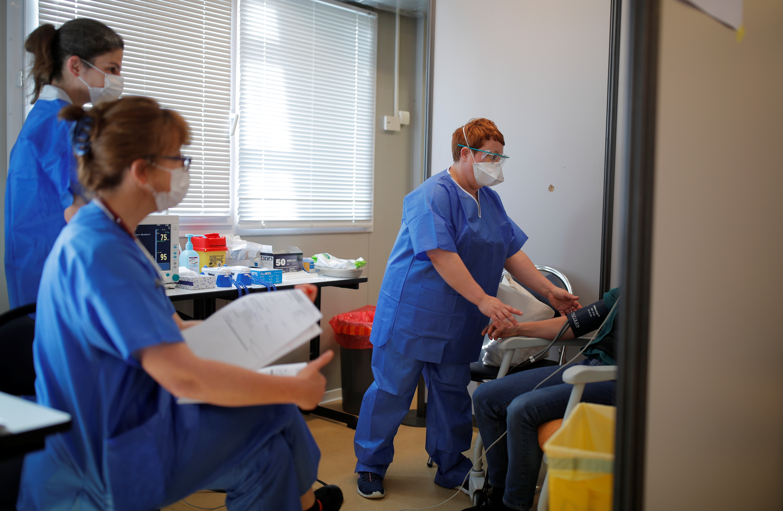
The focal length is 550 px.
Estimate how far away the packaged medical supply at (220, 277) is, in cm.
254.7
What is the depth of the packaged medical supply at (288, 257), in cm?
300.4
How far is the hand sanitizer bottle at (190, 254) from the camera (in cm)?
270.1
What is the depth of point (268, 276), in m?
2.615
